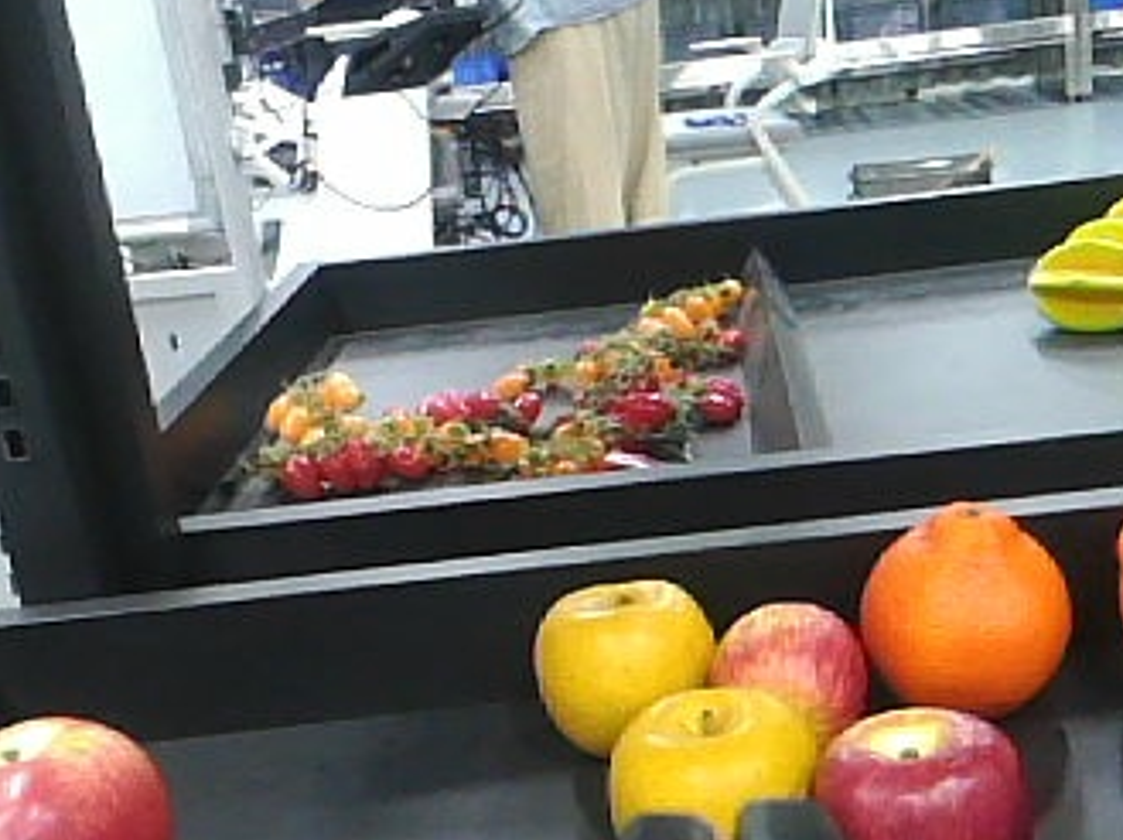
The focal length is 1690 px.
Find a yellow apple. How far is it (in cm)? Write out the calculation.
Position in the image: (711, 759)
Endpoints: (619, 737), (805, 795)
Size in the image = √((805 - 619)² + (795 - 737)²) = 195 px
Physical size ≈ 7.6 cm
Distance = focal length · physical size / size in the image = 1690 · 7.6 / 195 = 65.9 cm
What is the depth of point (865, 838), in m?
0.592
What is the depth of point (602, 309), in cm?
157.8
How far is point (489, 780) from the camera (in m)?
0.765
